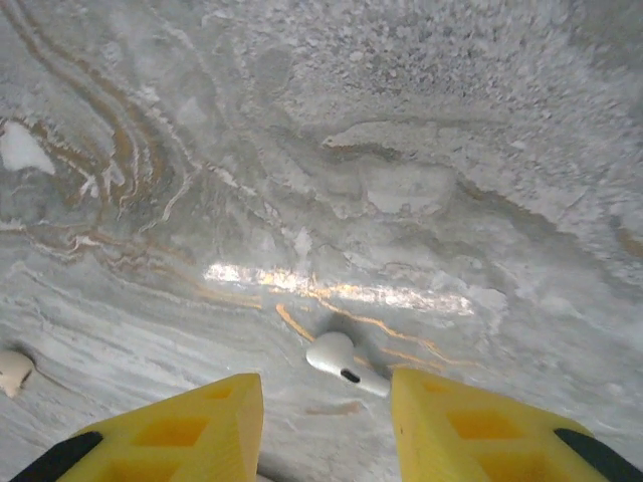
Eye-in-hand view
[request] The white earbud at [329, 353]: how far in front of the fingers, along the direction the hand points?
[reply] about 3.5 centimeters
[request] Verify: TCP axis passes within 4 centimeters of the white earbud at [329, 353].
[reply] yes
